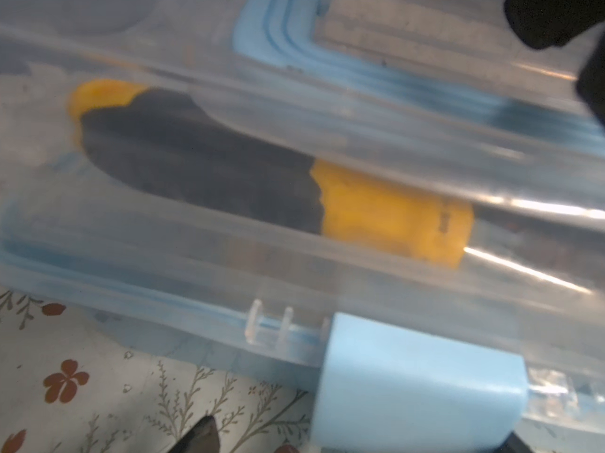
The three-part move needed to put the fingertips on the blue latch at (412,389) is sixteen millimetres right, twenty-nine millimetres up and ten millimetres back.
